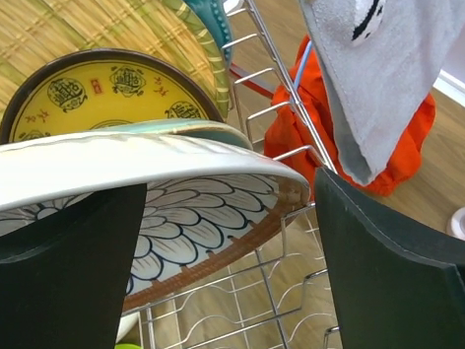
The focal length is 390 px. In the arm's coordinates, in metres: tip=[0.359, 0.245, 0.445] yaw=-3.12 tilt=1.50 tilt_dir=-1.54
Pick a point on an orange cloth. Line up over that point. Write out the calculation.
Orange cloth: at (276, 139)
Where the gripper would land: (314, 334)
Gap right in the image ≈ -0.006 m
Gap up in the image ≈ 0.161 m
Image right, in the arm's axes = (cos(yaw), sin(yaw)) = (cos(-3.12), sin(-3.12)) = (-1.000, -0.022)
Image up, in the arm's axes = (-sin(yaw), cos(yaw)) = (0.022, -1.000)
Move = gap right · image right + gap up · image up = -0.006 · (-1.000, -0.022) + 0.161 · (0.022, -1.000) = (0.010, -0.161) m
New position = tip + move = (0.359, 0.245) + (0.010, -0.161) = (0.369, 0.084) m
Distance to move = √(0.010² + (-0.161)²) = 0.161 m
Lined up already (within 0.02 m)? 0.161 ≥ 0.02, so no
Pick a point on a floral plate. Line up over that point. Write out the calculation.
Floral plate: at (219, 198)
Where the gripper would land: (314, 334)
Gap right in the image ≈ -0.018 m
Gap up in the image ≈ 0.016 m
Image right, in the arm's axes = (cos(yaw), sin(yaw)) = (cos(-3.12), sin(-3.12)) = (-1.000, -0.022)
Image up, in the arm's axes = (-sin(yaw), cos(yaw)) = (0.022, -1.000)
Move = gap right · image right + gap up · image up = -0.018 · (-1.000, -0.022) + 0.016 · (0.022, -1.000) = (0.018, -0.016) m
New position = tip + move = (0.359, 0.245) + (0.018, -0.016) = (0.377, 0.229) m
Distance to move = √(0.018² + (-0.016)²) = 0.024 m
Lined up already (within 0.02 m)? 0.024 ≥ 0.02, so no
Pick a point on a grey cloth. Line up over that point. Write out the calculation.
Grey cloth: at (392, 7)
Where the gripper would land: (314, 334)
Gap right in the image ≈ 0.107 m
Gap up in the image ≈ 0.171 m
Image right, in the arm's axes = (cos(yaw), sin(yaw)) = (cos(-3.12), sin(-3.12)) = (-1.000, -0.022)
Image up, in the arm's axes = (-sin(yaw), cos(yaw)) = (0.022, -1.000)
Move = gap right · image right + gap up · image up = 0.107 · (-1.000, -0.022) + 0.171 · (0.022, -1.000) = (-0.103, -0.173) m
New position = tip + move = (0.359, 0.245) + (-0.103, -0.173) = (0.256, 0.072) m
Distance to move = √((-0.103)² + (-0.173)²) = 0.201 m
Lined up already (within 0.02 m)? 0.201 ≥ 0.02, so no
